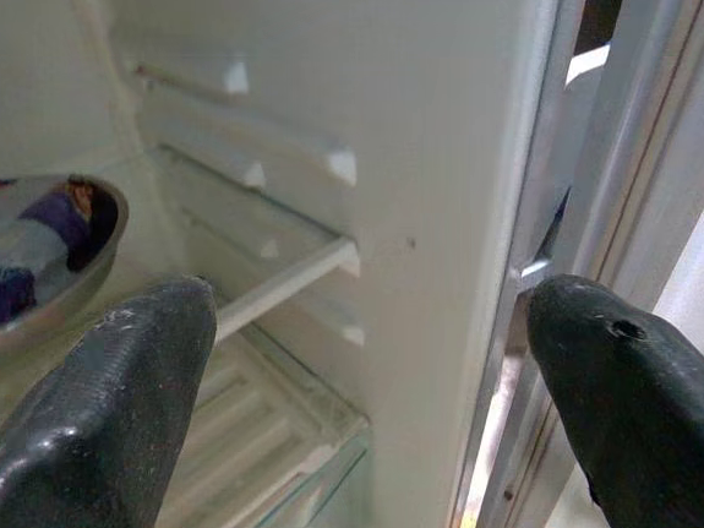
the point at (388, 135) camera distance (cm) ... 23.1
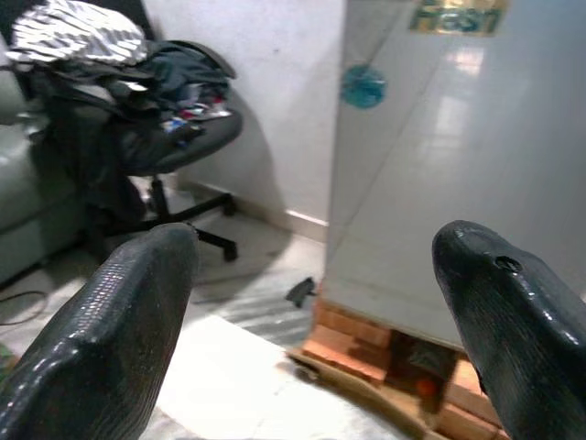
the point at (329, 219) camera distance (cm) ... 73.9
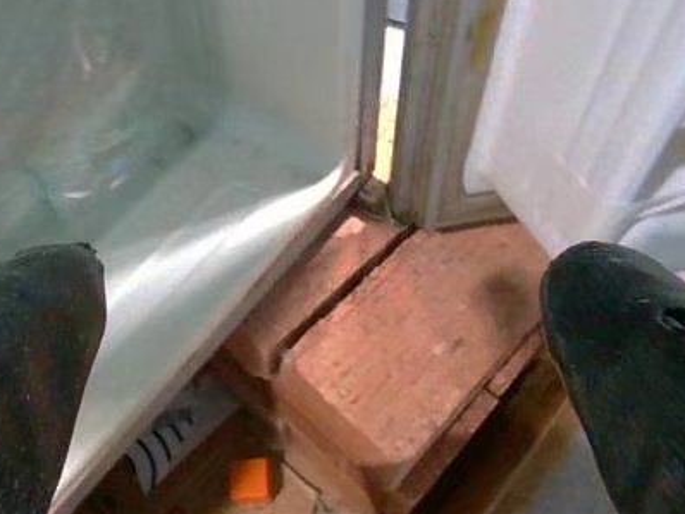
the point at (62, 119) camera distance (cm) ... 31.9
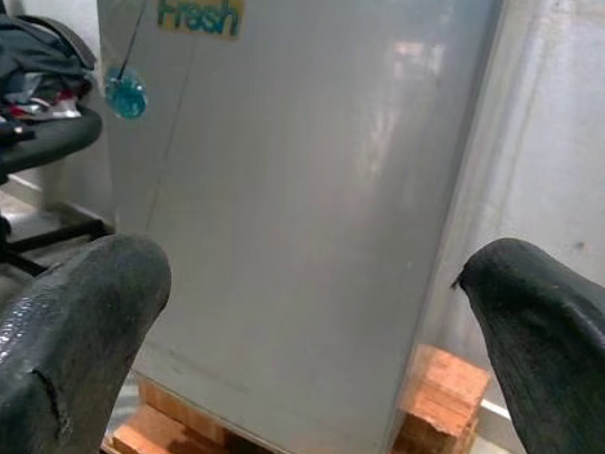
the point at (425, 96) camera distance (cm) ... 46.0
